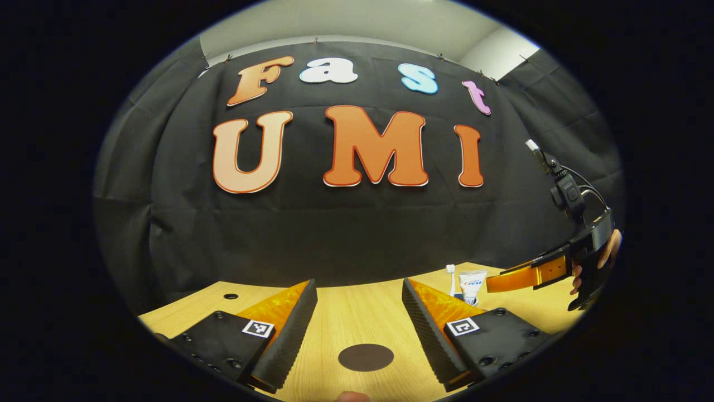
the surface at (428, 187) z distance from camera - 63.3 centimetres
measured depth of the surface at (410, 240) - 63.5 centimetres
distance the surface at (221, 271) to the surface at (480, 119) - 143.7 centimetres
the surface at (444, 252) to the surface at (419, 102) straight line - 73.3 centimetres
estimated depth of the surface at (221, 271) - 49.4 centimetres
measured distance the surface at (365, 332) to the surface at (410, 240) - 40.3 centimetres
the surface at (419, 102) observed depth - 60.7 centimetres
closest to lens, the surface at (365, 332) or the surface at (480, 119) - The surface at (365, 332)
